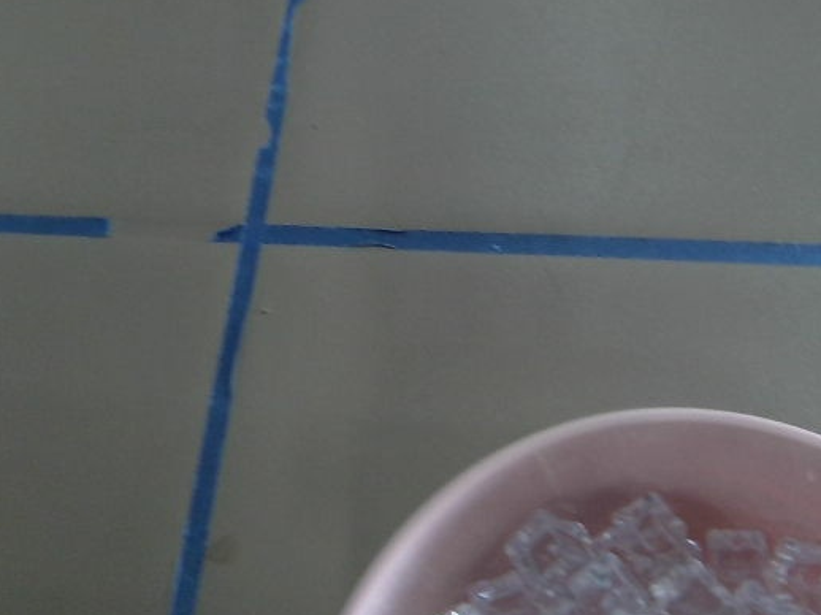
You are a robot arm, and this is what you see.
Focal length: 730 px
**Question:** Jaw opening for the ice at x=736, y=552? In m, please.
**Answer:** 0.018 meters

